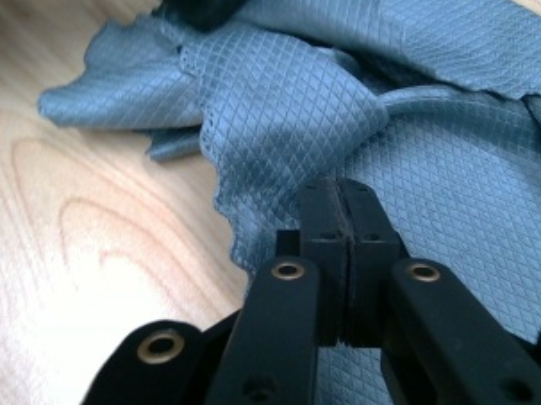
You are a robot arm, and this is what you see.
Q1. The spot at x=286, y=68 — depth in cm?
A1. 9.4 cm

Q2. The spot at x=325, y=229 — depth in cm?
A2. 7.4 cm

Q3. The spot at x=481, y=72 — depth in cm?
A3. 9.8 cm

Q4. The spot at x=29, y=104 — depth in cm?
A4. 13.7 cm

